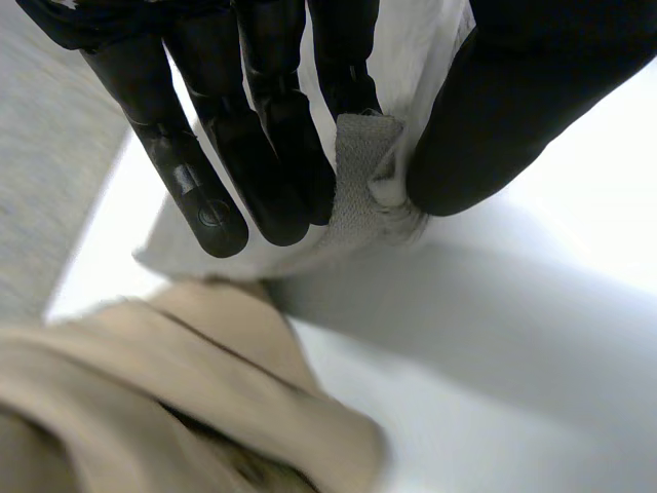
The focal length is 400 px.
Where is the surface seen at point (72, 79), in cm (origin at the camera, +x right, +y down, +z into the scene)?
(-37.4, -24.8, 58.1)

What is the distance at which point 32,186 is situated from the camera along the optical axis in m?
0.570

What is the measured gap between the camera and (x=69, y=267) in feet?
2.002

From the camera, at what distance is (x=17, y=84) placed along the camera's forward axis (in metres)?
0.539

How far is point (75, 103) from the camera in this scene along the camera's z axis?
590 millimetres

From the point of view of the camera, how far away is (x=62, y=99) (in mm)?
577

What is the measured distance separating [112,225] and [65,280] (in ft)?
0.396

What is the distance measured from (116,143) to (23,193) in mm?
151

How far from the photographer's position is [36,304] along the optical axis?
1.970 ft

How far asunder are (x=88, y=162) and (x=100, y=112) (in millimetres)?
79

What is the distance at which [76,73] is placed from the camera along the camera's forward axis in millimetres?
582

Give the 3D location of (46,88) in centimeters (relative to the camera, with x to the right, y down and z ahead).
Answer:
(-39.8, -22.7, 56.2)

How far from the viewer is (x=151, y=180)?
561mm

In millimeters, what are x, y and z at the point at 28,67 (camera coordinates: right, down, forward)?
(-409, -248, 542)

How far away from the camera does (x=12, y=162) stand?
0.549 m
